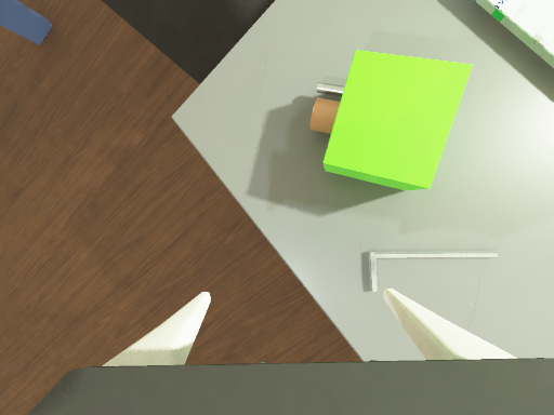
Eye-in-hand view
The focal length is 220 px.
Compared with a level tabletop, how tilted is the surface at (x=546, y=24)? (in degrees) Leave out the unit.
19
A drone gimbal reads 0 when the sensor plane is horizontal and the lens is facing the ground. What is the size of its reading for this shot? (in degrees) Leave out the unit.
14
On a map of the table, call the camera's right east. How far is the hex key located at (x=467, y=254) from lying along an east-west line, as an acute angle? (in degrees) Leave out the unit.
4
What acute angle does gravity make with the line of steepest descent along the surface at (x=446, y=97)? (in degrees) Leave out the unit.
90
